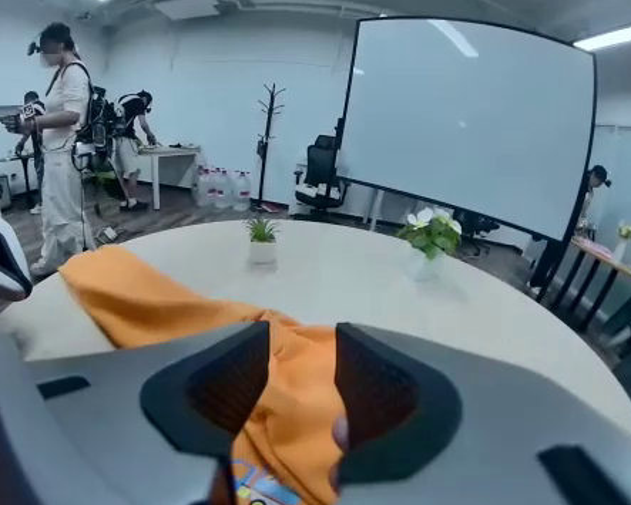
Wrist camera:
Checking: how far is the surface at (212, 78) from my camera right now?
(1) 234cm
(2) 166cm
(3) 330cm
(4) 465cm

1

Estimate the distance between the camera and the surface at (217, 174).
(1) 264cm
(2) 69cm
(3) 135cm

1

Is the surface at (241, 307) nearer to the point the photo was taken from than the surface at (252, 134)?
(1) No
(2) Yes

2

